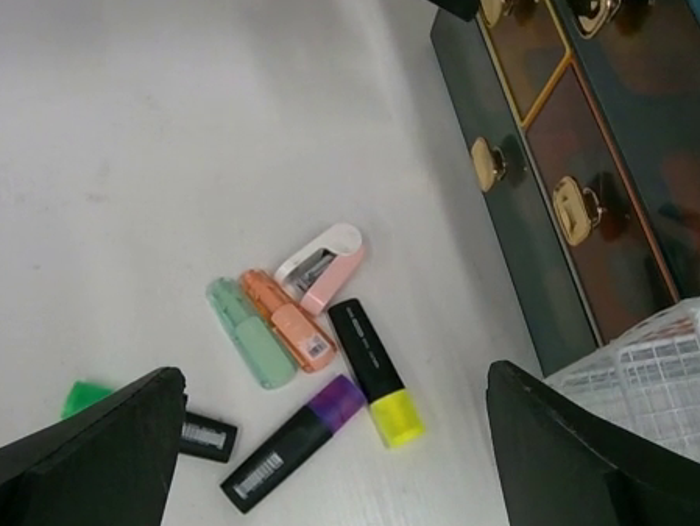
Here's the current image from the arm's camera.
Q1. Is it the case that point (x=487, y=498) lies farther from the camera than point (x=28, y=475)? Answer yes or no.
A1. yes

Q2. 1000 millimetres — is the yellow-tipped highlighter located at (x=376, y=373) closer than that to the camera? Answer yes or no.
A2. yes

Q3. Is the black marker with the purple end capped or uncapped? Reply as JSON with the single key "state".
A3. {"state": "capped"}

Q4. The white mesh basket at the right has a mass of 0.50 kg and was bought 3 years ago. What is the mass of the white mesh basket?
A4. The white mesh basket has a mass of 0.50 kg.

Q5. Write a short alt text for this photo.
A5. Highlighters scattered beside a small drawer chest

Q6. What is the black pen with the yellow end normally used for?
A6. It is normally used for highlighting text on paper.

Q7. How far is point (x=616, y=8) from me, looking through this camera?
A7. 310 millimetres

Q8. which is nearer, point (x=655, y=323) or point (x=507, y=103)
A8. point (x=655, y=323)

